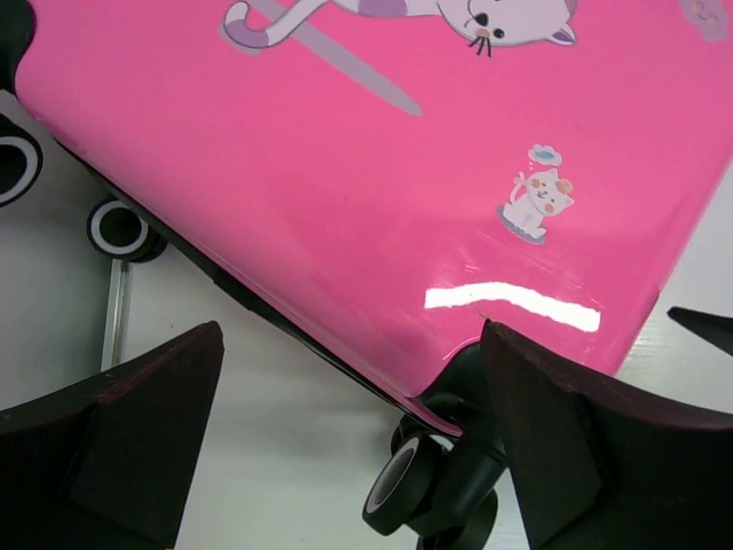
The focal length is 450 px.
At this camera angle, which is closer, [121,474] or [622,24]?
[121,474]

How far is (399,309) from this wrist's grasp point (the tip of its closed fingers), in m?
0.054

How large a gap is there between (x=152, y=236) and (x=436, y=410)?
0.298 meters

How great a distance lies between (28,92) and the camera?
0.209m

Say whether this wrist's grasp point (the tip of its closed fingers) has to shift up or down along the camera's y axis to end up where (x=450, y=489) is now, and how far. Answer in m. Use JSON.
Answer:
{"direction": "down", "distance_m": 0.079}

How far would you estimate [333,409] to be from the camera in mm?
402

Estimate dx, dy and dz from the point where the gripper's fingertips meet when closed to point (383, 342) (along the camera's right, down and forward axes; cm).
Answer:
(1.2, 1.1, 5.4)

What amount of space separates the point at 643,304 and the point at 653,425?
0.169 meters

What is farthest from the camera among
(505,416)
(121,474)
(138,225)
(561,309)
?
(138,225)

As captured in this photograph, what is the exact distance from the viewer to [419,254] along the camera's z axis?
7.88 inches

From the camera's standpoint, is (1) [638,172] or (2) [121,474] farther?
(1) [638,172]

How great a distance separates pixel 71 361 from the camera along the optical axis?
17.42 inches

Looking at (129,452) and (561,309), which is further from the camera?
(561,309)

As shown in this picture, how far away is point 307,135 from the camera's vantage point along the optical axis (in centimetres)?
20.3

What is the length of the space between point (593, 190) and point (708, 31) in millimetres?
107

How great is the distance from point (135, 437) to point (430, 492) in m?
0.155

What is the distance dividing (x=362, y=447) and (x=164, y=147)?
30.0 cm

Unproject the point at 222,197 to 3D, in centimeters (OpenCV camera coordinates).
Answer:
(-6.7, -3.5, 20.3)

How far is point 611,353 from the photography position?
20.2 centimetres

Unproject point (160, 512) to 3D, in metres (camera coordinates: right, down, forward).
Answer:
(-0.050, 0.056, 0.106)

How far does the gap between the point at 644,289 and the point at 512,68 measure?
12.1 cm

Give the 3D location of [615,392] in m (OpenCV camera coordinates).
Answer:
(0.046, 0.022, 0.084)

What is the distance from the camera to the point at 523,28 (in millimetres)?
217

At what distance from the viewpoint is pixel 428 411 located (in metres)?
0.225

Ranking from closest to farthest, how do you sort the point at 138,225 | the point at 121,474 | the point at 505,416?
the point at 121,474
the point at 505,416
the point at 138,225

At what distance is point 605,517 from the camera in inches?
2.90

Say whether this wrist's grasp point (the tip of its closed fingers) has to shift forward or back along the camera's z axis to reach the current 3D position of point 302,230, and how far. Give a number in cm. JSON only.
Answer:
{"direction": "forward", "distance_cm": 5.2}
